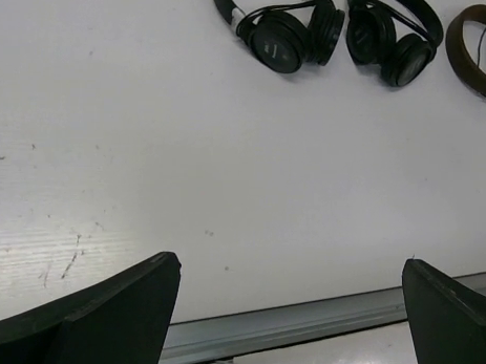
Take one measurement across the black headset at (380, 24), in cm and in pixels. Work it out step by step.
Real span ≈ 13.4 cm
Edge pixels: (347, 2), (433, 58)
Apparent span = sqrt((433 - 347)^2 + (58 - 2)^2) = 103 px
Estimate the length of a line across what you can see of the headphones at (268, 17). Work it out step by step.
Real span ≈ 13.6 cm
Edge pixels: (223, 17), (343, 17)
Apparent span = 343 - 223 = 120 px
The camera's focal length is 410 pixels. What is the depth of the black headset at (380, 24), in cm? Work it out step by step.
Distance from the camera = focal length * real span / apparent span = 410 * 13.4 / 103 = 53.3 cm
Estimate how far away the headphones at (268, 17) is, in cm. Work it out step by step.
Distance from the camera = focal length * real span / apparent span = 410 * 13.6 / 120 = 46.5 cm
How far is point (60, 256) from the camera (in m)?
0.356
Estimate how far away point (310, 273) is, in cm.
46.0
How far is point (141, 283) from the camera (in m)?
0.118
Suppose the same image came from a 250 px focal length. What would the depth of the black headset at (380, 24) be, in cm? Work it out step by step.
Distance from the camera = focal length * real span / apparent span = 250 * 13.4 / 103 = 32.5 cm
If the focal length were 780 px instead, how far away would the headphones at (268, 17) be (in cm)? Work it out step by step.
Distance from the camera = focal length * real span / apparent span = 780 * 13.6 / 120 = 88.4 cm
